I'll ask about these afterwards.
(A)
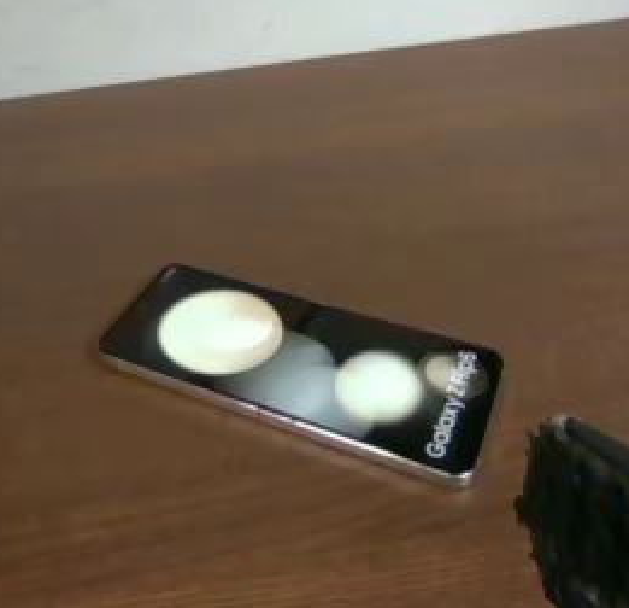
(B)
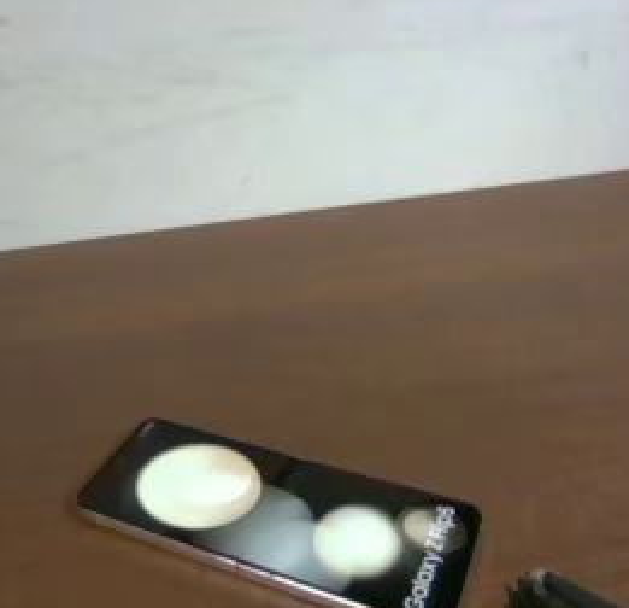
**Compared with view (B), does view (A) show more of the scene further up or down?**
Down

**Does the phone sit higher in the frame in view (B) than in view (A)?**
No

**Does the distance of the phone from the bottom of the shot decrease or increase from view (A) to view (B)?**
Decrease

